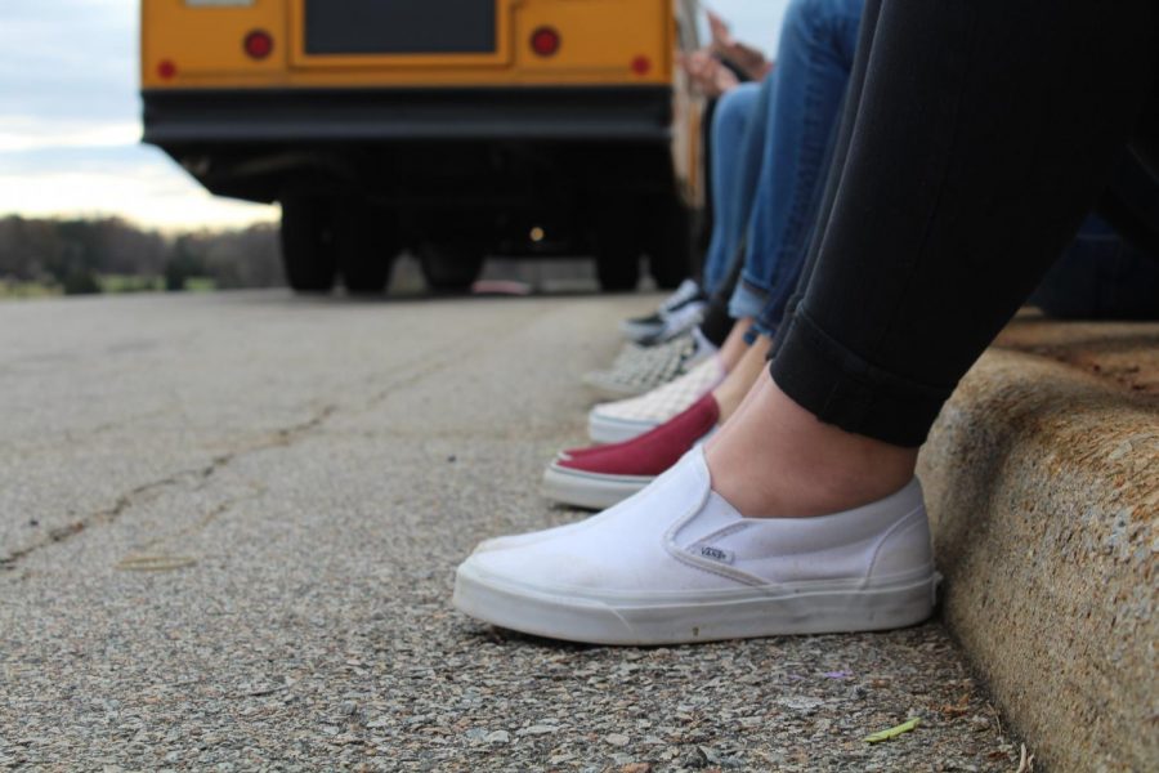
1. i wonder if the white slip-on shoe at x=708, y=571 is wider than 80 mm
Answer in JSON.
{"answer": true}
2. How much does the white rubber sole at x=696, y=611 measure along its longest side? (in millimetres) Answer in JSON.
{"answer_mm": 262}
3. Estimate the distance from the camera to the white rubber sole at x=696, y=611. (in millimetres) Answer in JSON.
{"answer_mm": 1115}
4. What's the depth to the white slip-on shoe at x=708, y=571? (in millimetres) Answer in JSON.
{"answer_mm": 1117}
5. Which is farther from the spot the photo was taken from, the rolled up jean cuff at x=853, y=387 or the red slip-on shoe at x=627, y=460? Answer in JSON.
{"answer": "red slip-on shoe"}
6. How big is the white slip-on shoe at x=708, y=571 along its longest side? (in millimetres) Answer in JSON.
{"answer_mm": 268}
